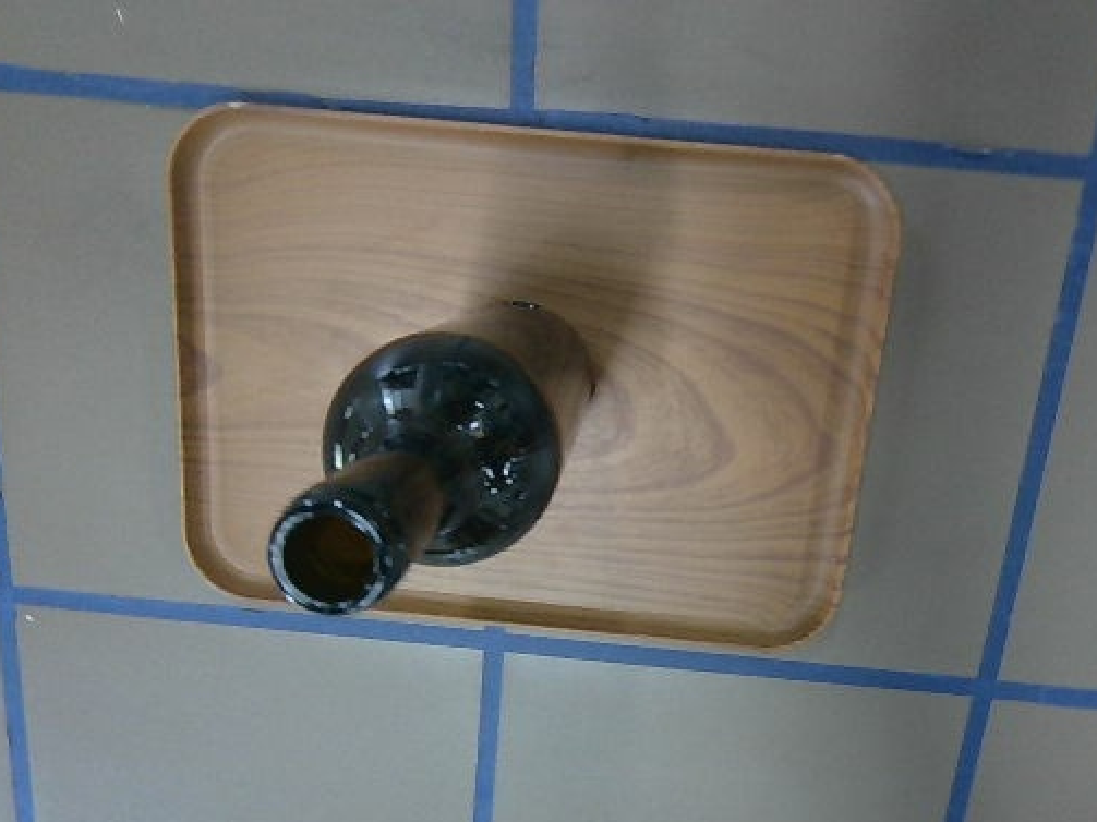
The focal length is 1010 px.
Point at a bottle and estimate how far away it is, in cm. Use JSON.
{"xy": [452, 426], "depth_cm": 28.3}
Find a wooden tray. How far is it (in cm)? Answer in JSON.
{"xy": [718, 273], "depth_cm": 43.9}
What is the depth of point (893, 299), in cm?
44.1
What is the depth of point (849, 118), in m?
0.42
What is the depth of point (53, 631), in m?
0.50
